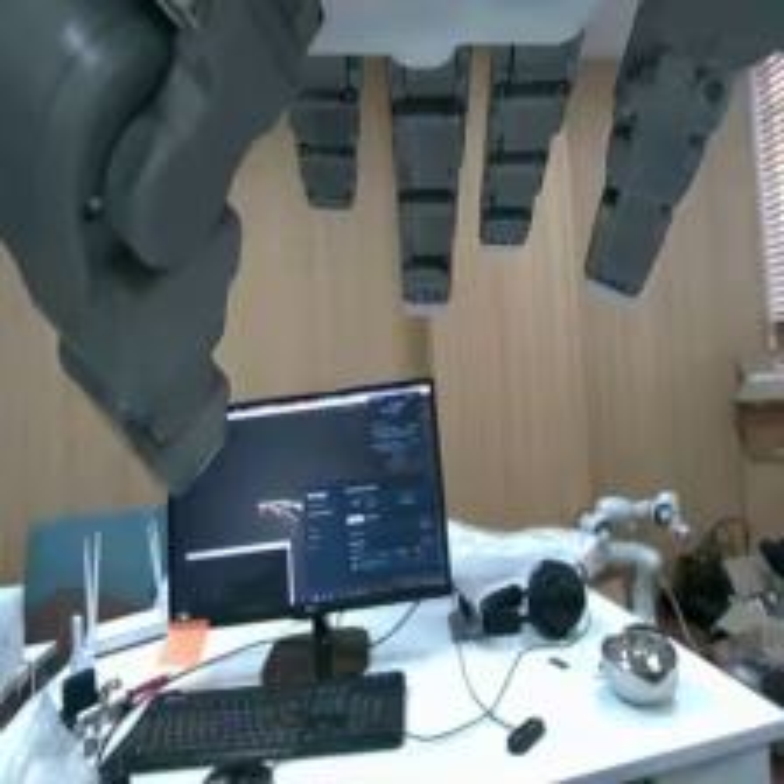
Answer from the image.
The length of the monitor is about 54.5 cm.
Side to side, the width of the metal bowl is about 10.6 cm.
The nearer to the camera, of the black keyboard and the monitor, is the black keyboard.
